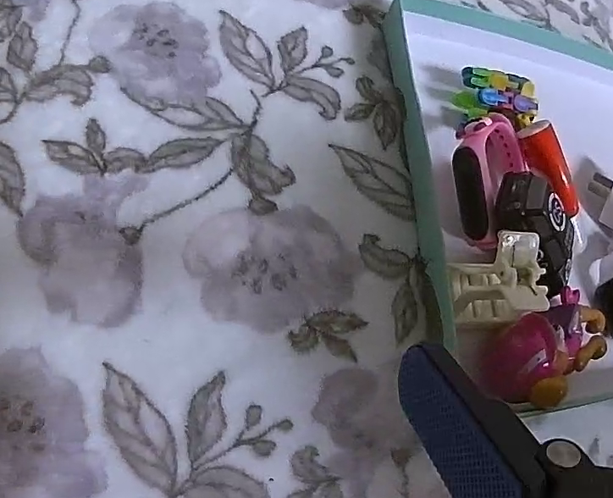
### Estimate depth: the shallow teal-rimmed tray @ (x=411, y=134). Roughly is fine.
26 centimetres

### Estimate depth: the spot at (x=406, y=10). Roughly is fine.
29 centimetres

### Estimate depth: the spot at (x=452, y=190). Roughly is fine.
27 centimetres

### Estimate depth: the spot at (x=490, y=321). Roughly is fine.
23 centimetres

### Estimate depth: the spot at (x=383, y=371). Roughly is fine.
23 centimetres

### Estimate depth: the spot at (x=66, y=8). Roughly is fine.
24 centimetres

